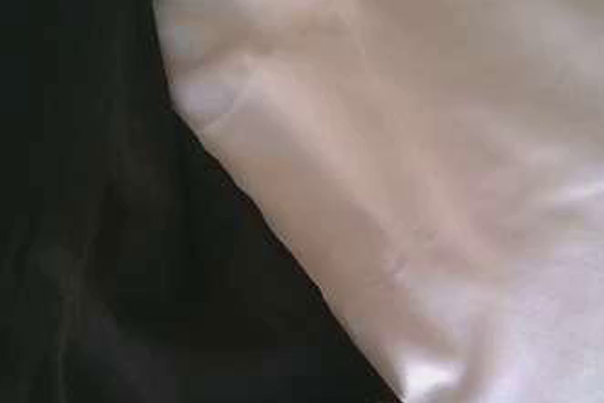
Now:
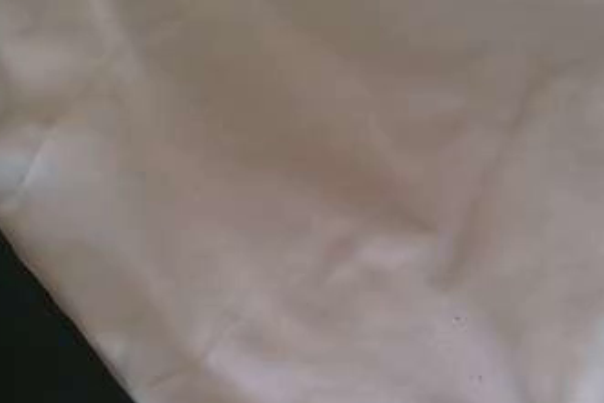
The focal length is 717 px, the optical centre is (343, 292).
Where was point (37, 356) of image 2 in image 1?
[235, 257]
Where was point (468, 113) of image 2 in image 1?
out of view
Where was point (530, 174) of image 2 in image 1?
out of view
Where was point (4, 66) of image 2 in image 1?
[222, 1]
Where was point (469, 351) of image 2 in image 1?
out of view
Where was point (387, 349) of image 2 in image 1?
[580, 275]
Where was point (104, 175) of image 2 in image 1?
[312, 101]
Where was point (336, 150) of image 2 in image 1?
[543, 87]
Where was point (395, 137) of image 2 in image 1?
out of view
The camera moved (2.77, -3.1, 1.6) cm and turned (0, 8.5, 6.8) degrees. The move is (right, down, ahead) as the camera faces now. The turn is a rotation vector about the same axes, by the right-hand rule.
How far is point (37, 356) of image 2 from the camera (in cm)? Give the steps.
In image 1: (235, 257)
Lens distortion: small
With the camera's turn undone = (235, 257) rotated by (0, -8.5, -6.8) degrees = (120, 276)
Parallax in x = 120 - 37 = 83 px
Pixels from centre = 120 - 343 = -223 px
Depth = (focal length · move right - pixels from centre · move ahead) / parallax = (717 · 2.77 - (-223) · 1.6) / 83 = (1986.09 - (-356.8)) / 83 = 2342.89 / 83 = 28.2 cm
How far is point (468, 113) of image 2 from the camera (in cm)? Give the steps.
In image 1: out of view, so can't triangulate
Depth by eye ≈ 24.7 cm
